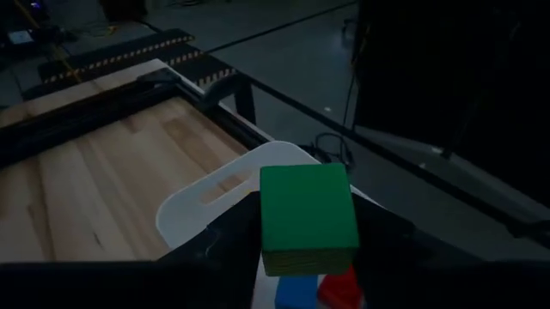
From where this photo was taken, how far away is the blue block at (296, 293)? Roughly is fine. About 0.21 meters.
Which one is farther, camera-wise: the green cube at (308, 218) or the spot at (52, 211)? The spot at (52, 211).
Depth estimate for the spot at (334, 132), please. Roughly is fine. About 1.76 meters.
When you look at this picture and think about how far things are from the camera, which would you say is nearer, the spot at (181, 17) or the red block at (344, 287)? The red block at (344, 287).
Taking the spot at (103, 252) as the reference, how far behind it is the spot at (317, 71) in depth? Roughly is fine. About 2.07 meters.
hey which is further back, the spot at (100, 186) or the spot at (233, 239) The spot at (100, 186).
Please estimate how far the blue block at (296, 293) lies from the red block at (344, 287). Roughly is fine. About 0.04 meters.
I'm wondering how far the spot at (52, 211) is from the green cube at (308, 218). Roughly is fine. About 0.36 meters.
